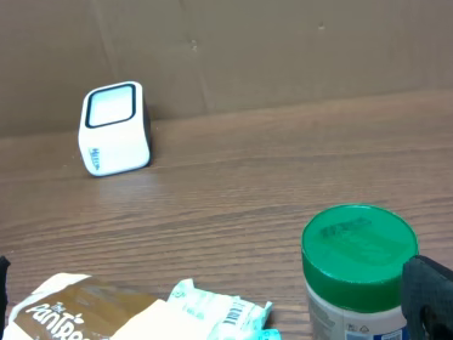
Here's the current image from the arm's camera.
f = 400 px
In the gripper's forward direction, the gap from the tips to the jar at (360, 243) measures 4.2 inches.
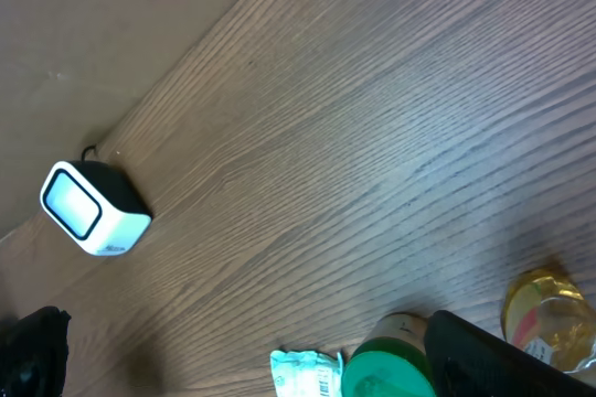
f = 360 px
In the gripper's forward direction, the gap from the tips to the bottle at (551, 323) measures 3.3 inches.
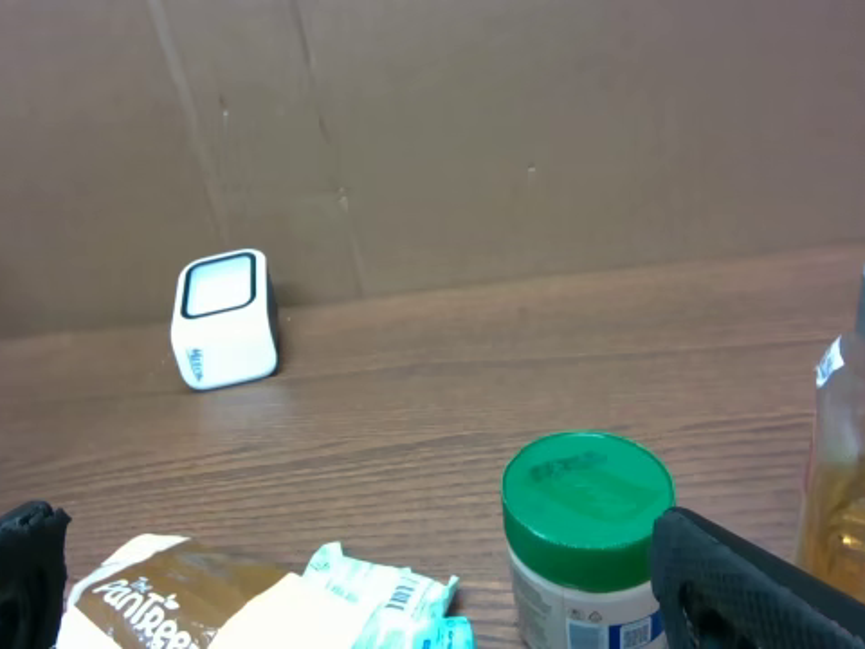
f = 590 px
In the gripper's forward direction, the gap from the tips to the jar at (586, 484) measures 4.4 inches.
